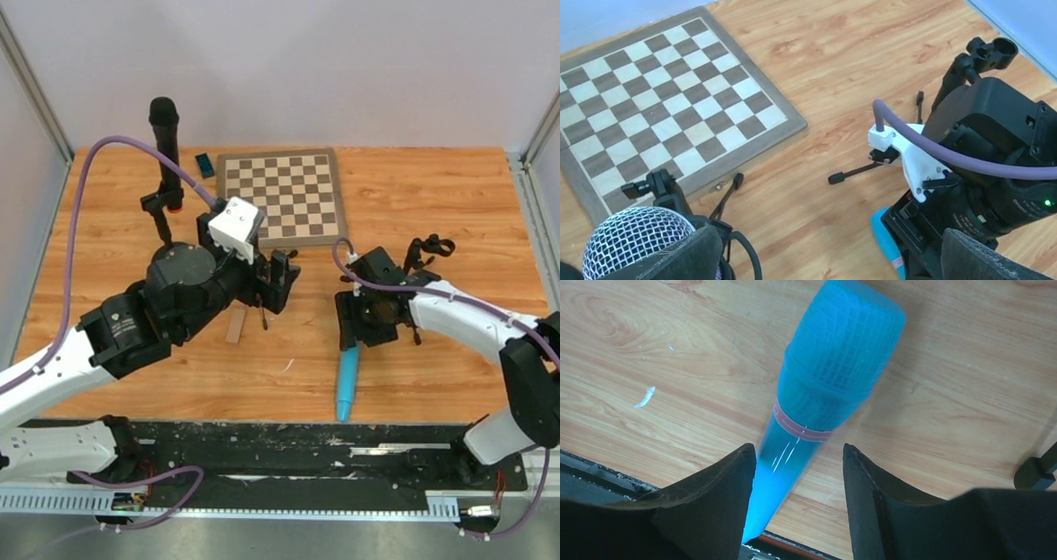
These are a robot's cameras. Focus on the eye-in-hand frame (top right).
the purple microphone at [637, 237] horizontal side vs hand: left
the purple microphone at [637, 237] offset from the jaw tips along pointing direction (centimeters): 1
